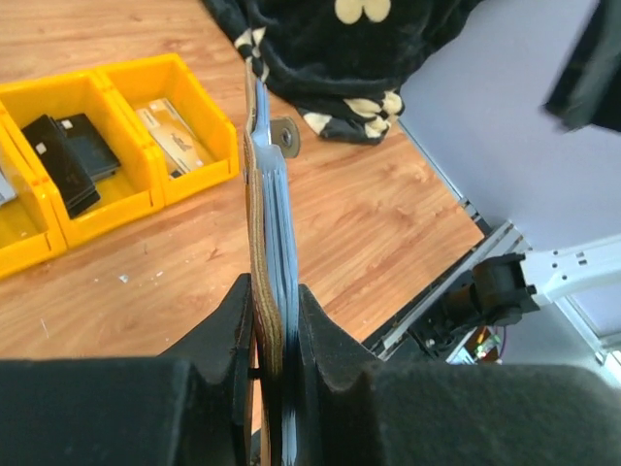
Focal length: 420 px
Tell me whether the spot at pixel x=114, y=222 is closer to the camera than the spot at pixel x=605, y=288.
Yes

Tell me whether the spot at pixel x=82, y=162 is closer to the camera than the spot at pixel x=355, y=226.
Yes

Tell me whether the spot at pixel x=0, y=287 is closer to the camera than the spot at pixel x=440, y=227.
Yes

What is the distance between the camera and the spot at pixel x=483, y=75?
~80.8 centimetres

